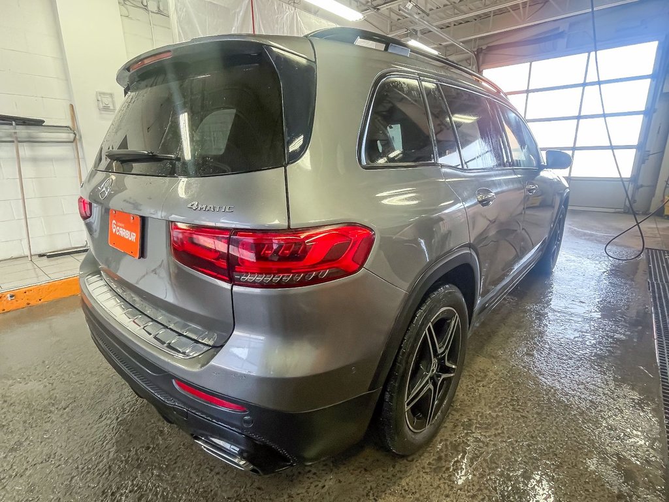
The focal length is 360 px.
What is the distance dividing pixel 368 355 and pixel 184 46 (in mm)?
1167

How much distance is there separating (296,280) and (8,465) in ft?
5.49

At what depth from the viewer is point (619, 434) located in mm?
1688

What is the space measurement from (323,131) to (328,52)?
1.02ft

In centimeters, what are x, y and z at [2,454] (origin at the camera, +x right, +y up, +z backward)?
(-148, -91, -160)

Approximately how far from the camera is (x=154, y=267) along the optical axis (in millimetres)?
1158

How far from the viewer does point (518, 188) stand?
7.22 ft

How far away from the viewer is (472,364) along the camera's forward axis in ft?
7.32

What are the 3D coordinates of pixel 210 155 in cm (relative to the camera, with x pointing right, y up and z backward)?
(-37, 29, -108)

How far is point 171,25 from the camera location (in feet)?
14.5

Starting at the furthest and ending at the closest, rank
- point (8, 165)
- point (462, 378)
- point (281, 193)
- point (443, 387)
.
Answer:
point (8, 165) → point (462, 378) → point (443, 387) → point (281, 193)

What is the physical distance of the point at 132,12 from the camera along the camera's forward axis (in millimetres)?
4539

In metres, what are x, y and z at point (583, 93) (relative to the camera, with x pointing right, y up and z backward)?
(6.01, 3.81, -8.61)

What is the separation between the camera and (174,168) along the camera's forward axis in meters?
1.14

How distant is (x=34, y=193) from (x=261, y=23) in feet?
11.9

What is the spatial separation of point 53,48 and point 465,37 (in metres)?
8.78

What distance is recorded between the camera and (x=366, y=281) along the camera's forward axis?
3.42ft

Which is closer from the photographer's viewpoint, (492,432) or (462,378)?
(492,432)

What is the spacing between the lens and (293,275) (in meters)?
0.94

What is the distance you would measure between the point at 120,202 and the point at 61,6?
4.22 m

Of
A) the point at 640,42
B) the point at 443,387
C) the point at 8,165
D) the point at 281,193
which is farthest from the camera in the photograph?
the point at 640,42

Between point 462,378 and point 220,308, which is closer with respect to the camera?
point 220,308

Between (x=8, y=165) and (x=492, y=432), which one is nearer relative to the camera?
(x=492, y=432)
